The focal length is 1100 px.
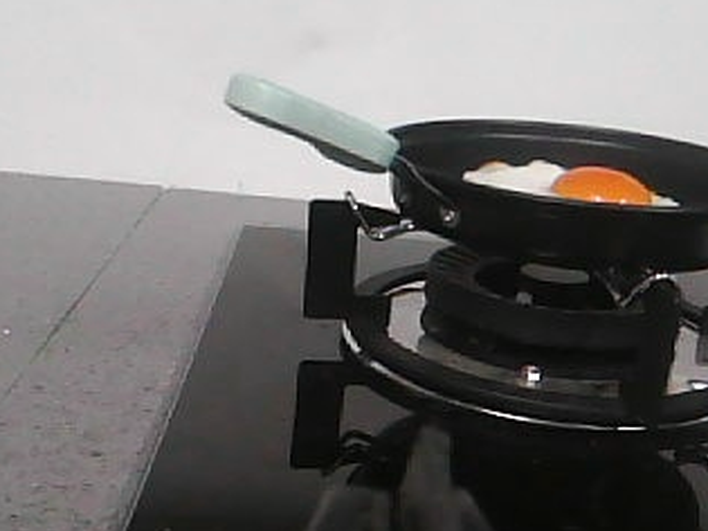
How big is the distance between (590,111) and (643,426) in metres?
0.360

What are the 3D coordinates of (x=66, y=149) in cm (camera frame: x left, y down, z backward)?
(18.3, -7.3, -72.0)

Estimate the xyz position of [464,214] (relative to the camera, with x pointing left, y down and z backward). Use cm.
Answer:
(-3.9, -1.8, -39.1)

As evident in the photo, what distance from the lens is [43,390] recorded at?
404 millimetres

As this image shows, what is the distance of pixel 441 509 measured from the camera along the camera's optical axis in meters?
0.112

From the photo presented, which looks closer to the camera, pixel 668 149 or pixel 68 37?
pixel 668 149

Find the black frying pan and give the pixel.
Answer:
[587,196]

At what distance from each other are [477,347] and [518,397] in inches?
1.59

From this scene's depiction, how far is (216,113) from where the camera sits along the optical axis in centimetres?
71.3

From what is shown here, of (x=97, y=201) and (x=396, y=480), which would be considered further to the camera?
(x=97, y=201)

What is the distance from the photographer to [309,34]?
2.289 feet

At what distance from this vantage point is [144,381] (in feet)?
1.371

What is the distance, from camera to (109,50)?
2.298 ft

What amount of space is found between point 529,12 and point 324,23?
0.419ft

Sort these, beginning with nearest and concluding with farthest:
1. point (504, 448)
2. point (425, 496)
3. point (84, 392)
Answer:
1. point (425, 496)
2. point (504, 448)
3. point (84, 392)

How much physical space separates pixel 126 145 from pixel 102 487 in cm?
41.3

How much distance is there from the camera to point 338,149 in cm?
36.9

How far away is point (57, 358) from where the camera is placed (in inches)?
17.05
